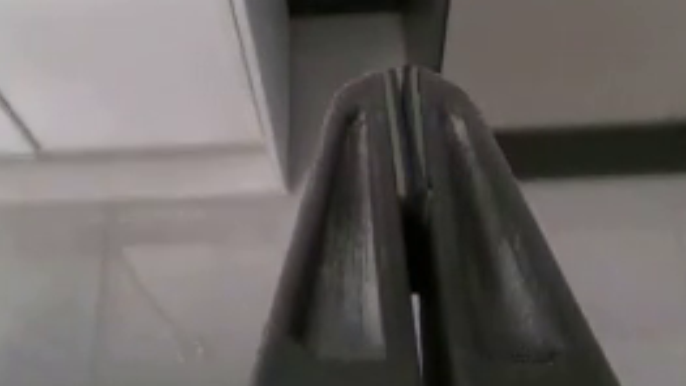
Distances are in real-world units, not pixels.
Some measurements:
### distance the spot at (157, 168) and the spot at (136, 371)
26.9 centimetres

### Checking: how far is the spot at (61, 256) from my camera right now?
112.8 centimetres

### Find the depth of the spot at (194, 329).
110.8 centimetres

